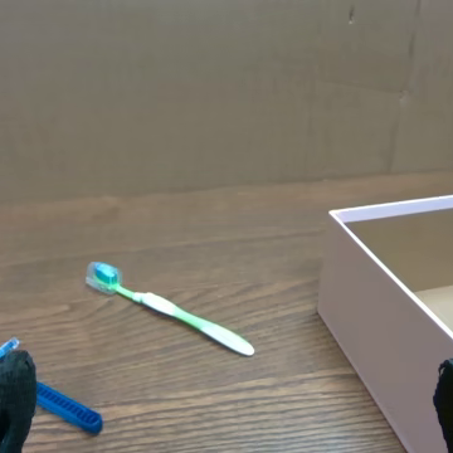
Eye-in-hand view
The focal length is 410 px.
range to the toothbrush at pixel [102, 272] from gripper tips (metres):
0.326
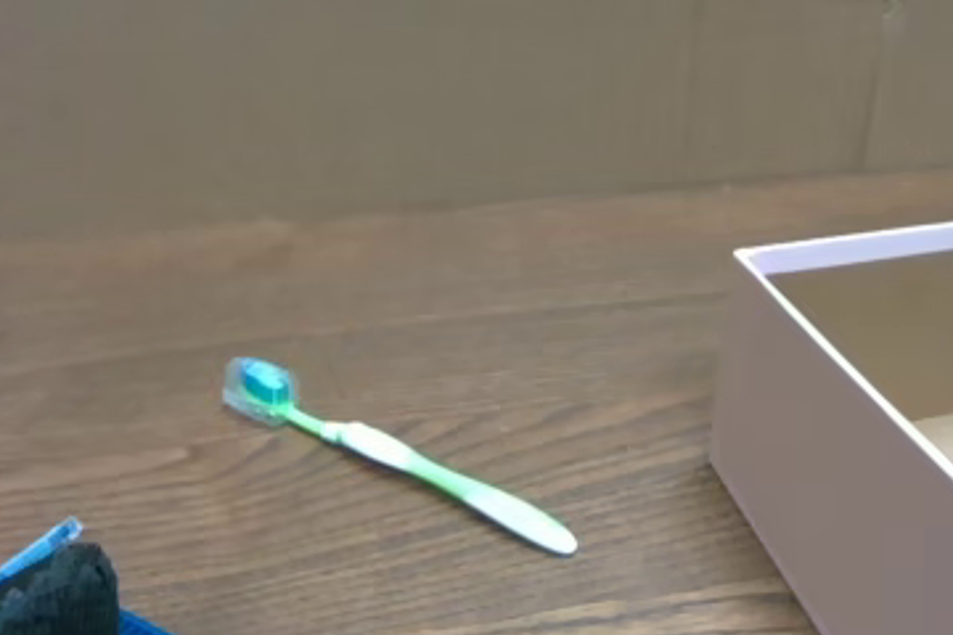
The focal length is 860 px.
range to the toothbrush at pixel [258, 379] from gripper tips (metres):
0.325
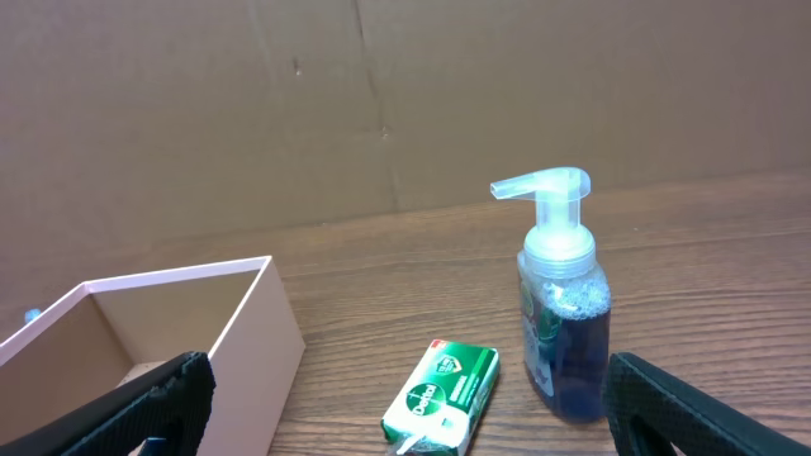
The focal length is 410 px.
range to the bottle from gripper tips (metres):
0.167
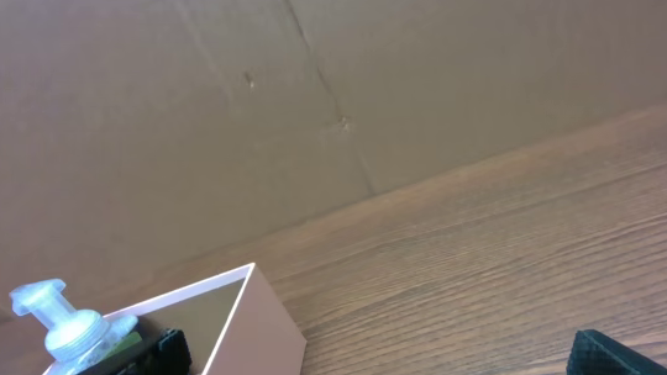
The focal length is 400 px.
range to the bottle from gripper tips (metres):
0.341
